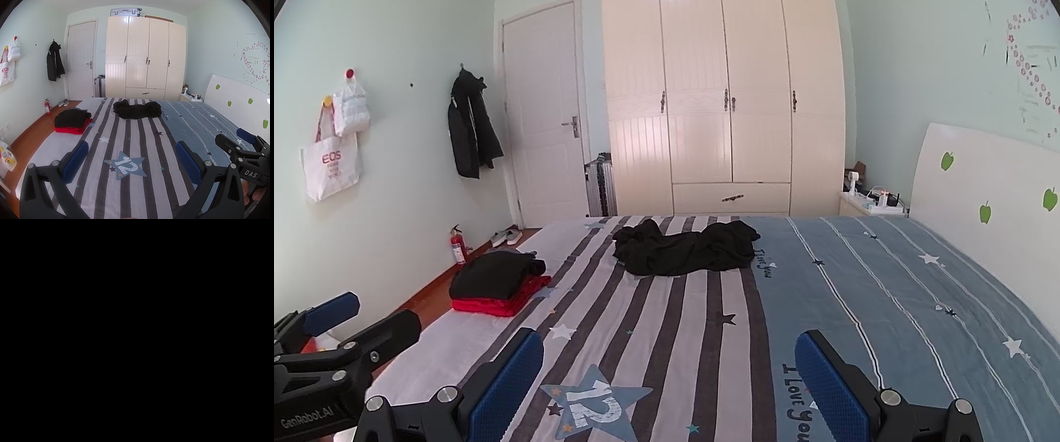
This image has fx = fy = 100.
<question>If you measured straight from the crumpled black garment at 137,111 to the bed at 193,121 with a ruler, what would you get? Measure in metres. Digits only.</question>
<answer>0.595</answer>
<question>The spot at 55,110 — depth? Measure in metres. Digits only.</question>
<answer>1.992</answer>
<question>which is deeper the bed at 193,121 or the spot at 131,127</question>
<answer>bed at 193,121</answer>
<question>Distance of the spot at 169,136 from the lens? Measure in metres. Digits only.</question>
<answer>0.706</answer>
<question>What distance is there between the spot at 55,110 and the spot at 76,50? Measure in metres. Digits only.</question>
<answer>1.577</answer>
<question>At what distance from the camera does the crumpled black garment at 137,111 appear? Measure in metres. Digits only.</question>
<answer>0.997</answer>
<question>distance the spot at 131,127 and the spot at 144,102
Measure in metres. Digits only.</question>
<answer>0.604</answer>
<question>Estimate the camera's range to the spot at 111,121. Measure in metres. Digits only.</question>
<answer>0.866</answer>
